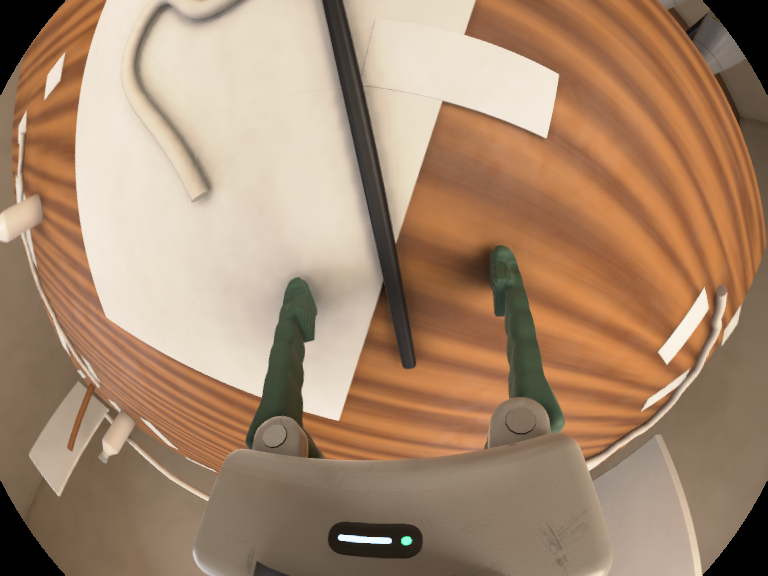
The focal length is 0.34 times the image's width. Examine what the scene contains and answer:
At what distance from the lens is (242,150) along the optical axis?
0.14 metres

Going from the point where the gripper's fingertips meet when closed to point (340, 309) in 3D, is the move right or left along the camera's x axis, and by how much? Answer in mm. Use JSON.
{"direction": "left", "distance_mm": 44}

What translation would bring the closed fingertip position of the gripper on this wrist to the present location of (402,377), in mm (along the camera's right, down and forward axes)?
(7, 90, 59)

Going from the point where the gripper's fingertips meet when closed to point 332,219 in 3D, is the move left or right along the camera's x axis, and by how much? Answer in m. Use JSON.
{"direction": "left", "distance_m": 0.044}

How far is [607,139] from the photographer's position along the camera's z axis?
0.375 feet

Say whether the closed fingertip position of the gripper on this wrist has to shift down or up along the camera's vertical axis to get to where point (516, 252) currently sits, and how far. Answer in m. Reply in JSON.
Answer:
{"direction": "up", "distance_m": 0.020}

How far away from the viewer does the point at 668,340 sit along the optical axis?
19.7 centimetres

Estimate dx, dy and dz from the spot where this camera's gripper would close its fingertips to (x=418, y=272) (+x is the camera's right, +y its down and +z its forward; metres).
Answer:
(0.014, -0.006, 0.003)

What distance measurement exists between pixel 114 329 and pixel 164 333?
0.602 ft

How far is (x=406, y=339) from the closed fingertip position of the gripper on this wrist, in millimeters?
46

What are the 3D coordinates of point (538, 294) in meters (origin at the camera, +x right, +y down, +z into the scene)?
(0.123, 0.005, 0.182)

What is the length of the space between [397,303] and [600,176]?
18.1 cm

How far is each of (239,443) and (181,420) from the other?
6.22 inches

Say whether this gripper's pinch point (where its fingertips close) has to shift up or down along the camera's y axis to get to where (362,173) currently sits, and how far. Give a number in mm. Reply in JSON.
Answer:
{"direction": "up", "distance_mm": 59}

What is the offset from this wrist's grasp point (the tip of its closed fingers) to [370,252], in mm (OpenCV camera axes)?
(-19, -19, -5)

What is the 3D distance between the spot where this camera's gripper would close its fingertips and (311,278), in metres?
0.06

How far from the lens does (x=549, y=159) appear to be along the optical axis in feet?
0.43

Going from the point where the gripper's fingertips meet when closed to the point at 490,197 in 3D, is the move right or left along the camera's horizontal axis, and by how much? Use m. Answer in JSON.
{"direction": "right", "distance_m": 0.058}

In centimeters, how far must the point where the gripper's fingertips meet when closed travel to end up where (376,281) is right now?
1.6

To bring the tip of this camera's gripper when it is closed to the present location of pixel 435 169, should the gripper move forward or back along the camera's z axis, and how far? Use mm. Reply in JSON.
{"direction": "back", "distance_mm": 32}
